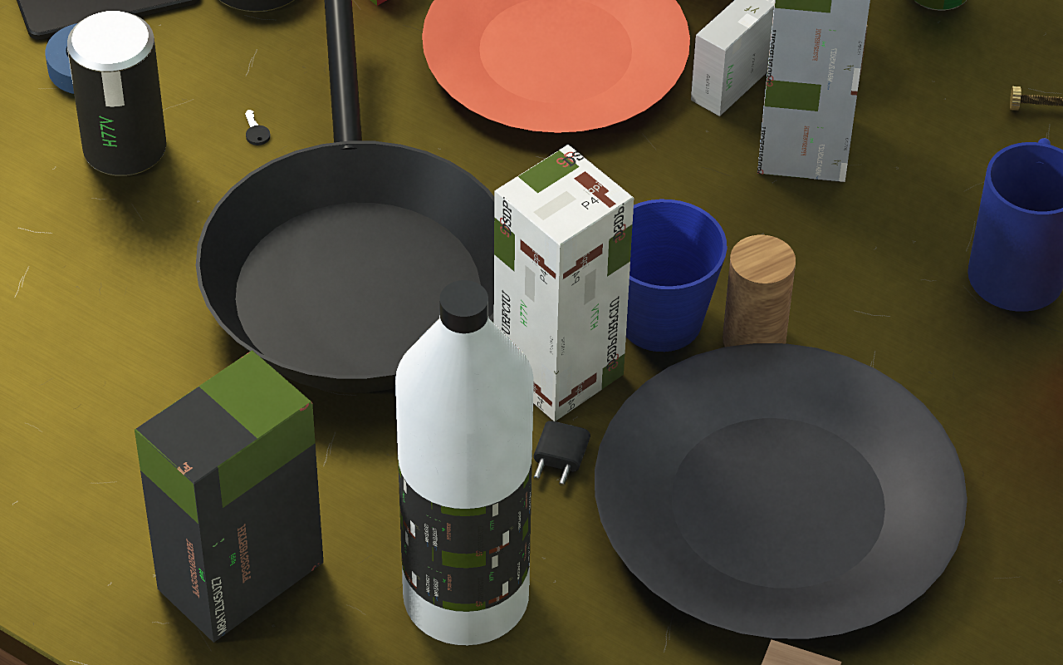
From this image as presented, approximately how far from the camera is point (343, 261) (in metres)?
2.207

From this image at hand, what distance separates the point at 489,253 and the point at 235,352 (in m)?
0.207

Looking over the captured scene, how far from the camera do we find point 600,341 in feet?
6.844

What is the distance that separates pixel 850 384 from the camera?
211.7 cm

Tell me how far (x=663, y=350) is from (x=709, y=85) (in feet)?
0.856

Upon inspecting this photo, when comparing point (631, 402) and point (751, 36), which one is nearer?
point (631, 402)

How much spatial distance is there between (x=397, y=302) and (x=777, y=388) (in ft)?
0.971

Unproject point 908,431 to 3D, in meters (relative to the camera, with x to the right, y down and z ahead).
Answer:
(0.274, 0.071, 2.091)

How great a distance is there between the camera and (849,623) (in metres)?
1.974

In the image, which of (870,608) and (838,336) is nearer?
(870,608)

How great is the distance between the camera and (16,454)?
2087 mm

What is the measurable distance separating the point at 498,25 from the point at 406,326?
0.335m

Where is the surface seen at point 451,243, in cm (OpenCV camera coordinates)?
(-6.2, -6.9, 222.1)

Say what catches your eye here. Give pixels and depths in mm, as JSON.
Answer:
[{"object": "mug", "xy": [1020, 229], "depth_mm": 2123}, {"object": "cup", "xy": [677, 262], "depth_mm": 2174}]

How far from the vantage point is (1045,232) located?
212.2cm

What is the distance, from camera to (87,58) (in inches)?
85.81

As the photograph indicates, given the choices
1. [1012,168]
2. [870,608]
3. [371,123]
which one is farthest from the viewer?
[371,123]

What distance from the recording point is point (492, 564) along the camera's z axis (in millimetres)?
1919
